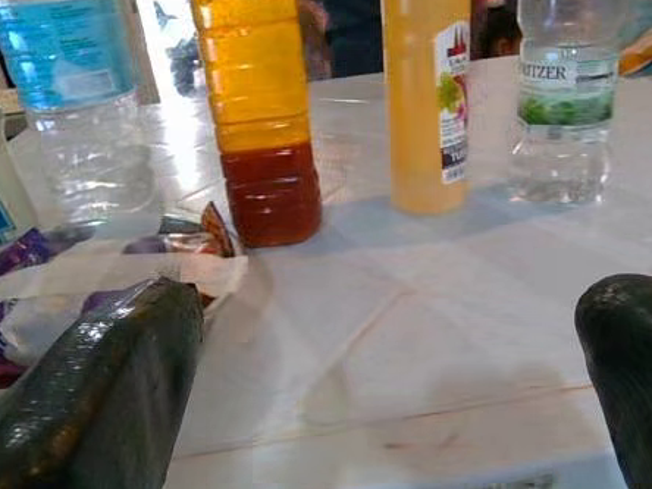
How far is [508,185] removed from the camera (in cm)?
40.4

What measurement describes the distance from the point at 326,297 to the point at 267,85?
12.0 centimetres

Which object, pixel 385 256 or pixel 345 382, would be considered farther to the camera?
pixel 385 256

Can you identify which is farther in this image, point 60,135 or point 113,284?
point 60,135

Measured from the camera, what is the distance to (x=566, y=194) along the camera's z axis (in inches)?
14.86

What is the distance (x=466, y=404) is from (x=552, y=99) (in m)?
0.222

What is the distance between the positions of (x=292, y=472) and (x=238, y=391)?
0.051 meters

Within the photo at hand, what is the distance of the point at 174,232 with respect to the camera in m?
0.311

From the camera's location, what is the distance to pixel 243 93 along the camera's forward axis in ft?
1.067

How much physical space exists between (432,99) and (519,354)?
0.173 metres

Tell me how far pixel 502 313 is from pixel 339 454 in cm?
11.2

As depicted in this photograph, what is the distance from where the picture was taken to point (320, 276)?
1.073 ft

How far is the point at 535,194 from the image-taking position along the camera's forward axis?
0.390 meters

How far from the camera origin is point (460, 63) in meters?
0.343

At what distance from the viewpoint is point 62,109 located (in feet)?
1.064

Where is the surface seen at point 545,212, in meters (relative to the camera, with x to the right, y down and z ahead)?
(0.141, -0.020, 0.372)

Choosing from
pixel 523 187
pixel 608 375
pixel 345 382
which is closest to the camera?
pixel 608 375

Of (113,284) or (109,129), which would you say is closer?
(113,284)

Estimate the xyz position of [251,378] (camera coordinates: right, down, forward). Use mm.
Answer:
(-31, 57, 248)

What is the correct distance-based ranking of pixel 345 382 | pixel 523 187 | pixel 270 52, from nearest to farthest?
pixel 345 382 < pixel 270 52 < pixel 523 187

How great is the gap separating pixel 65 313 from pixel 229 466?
0.307ft

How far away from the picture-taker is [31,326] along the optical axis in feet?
0.775

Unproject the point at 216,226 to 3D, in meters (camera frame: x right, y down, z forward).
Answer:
(-0.057, -0.009, 0.309)
